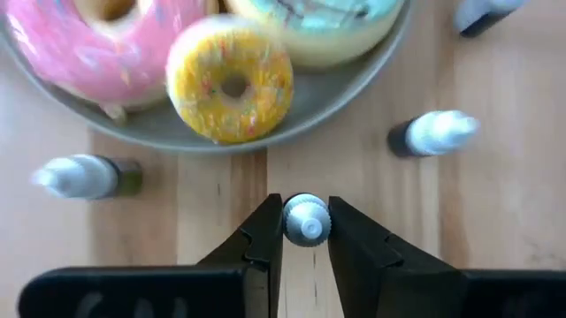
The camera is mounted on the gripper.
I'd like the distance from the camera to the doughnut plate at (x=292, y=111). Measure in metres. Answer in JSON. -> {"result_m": 0.128}
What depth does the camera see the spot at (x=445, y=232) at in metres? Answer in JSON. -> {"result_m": 0.143}
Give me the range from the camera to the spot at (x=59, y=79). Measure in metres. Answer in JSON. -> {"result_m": 0.108}
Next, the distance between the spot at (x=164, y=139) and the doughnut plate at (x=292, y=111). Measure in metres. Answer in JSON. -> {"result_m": 0.056}
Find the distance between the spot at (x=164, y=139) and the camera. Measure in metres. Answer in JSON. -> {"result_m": 0.120}
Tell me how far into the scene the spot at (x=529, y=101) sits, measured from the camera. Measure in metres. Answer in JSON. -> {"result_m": 0.149}
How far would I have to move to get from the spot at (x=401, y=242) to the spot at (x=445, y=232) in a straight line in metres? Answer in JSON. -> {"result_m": 0.090}
